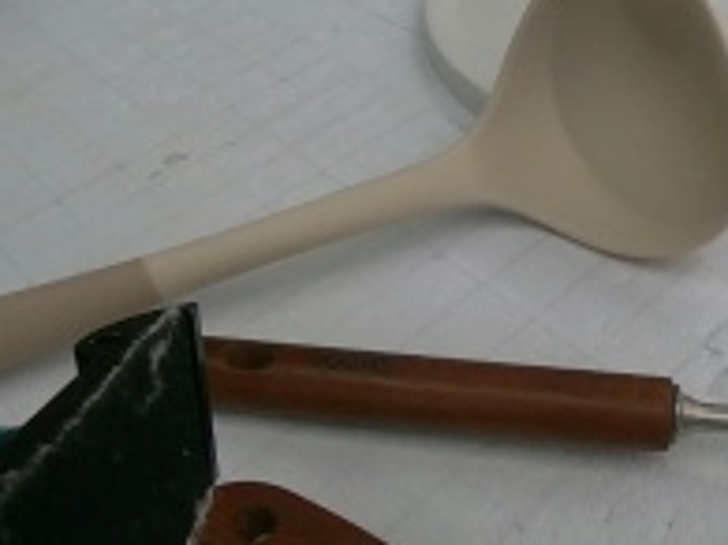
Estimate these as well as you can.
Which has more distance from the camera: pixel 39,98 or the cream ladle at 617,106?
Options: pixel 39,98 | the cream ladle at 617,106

pixel 39,98

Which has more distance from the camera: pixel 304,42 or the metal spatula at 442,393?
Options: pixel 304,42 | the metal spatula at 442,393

pixel 304,42

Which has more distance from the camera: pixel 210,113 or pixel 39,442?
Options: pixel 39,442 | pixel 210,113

pixel 210,113

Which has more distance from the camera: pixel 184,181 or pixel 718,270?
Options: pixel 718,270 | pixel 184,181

pixel 184,181

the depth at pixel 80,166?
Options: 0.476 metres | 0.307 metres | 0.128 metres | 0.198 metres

0.307 metres

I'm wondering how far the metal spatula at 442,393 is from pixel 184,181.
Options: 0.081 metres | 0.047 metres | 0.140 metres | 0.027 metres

0.140 metres

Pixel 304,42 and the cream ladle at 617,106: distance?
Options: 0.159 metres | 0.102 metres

0.159 metres

